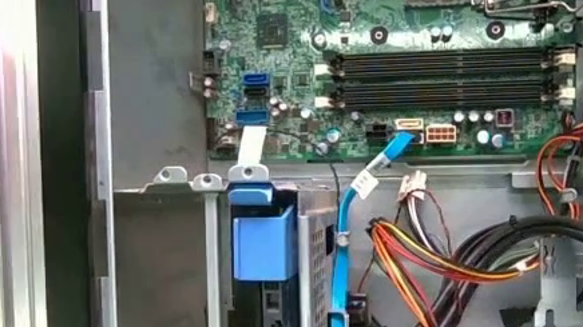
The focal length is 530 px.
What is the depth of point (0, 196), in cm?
41.0
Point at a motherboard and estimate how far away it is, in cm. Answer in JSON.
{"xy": [377, 10], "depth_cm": 35.1}
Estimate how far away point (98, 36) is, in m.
0.21
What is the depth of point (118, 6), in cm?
27.2
